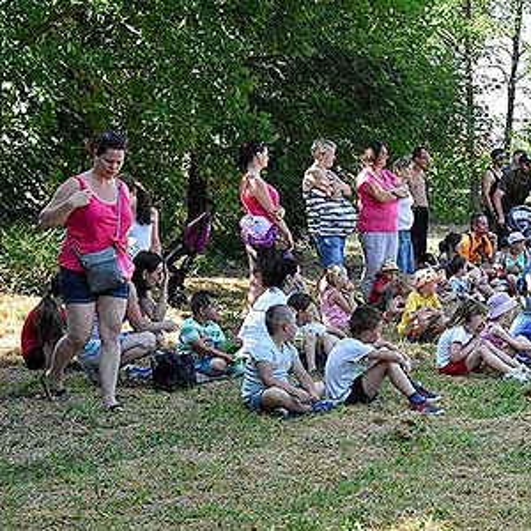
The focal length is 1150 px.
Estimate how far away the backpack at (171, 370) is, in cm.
799.2
